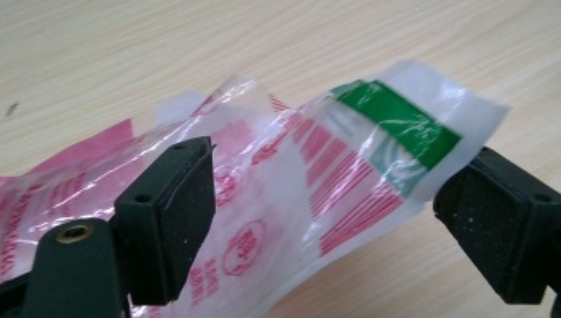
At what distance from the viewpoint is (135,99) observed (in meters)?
0.26

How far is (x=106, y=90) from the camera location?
10.62 inches

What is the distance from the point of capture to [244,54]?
10.50 inches

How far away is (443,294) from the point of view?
0.469 ft

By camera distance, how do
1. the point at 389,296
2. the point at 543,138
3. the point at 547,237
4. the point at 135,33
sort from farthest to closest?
the point at 135,33, the point at 543,138, the point at 389,296, the point at 547,237

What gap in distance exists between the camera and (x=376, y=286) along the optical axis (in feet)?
0.49

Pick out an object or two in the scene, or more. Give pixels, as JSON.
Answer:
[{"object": "pink plastic bag", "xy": [316, 167]}]

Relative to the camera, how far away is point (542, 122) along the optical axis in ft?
0.60

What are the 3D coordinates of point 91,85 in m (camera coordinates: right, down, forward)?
(-0.143, -0.056, 0.277)

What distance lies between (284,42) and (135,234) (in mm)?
222

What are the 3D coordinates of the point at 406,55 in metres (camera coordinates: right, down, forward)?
(0.086, -0.070, 0.235)

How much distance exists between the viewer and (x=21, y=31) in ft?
1.15

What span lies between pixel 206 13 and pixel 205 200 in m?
0.26

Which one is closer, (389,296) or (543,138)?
(389,296)

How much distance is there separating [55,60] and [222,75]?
0.16 m

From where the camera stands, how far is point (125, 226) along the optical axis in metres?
0.07

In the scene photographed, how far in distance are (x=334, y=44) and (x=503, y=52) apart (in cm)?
11.3

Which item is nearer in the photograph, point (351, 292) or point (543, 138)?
point (351, 292)
